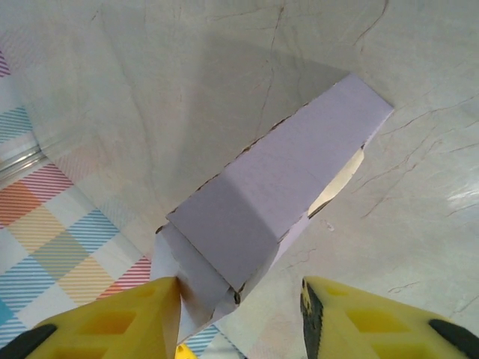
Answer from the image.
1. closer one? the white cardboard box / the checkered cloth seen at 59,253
the white cardboard box
